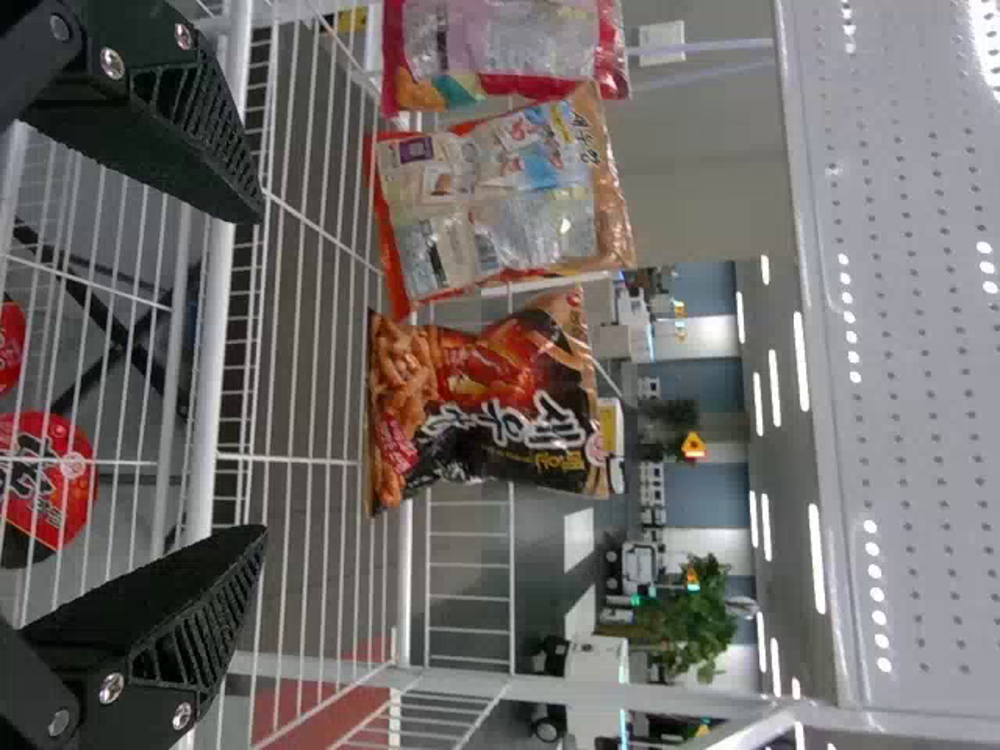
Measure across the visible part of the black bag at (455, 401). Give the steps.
True size ≈ 17.7 cm
Endpoints: (367, 409), (596, 390)
Apparent size = √((596 − 367)² + (409 − 390)²) = 230 px
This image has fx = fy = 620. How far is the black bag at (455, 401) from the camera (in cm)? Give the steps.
Distance = focal length × true size ÷ apparent size = 620 × 17.7 ÷ 230 = 47.7 cm
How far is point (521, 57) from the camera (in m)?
0.534
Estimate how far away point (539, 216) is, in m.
0.506
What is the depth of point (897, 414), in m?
0.461
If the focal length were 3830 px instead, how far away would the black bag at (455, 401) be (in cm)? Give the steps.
Distance = focal length × true size ÷ apparent size = 3830 × 17.7 ÷ 230 = 294.7 cm
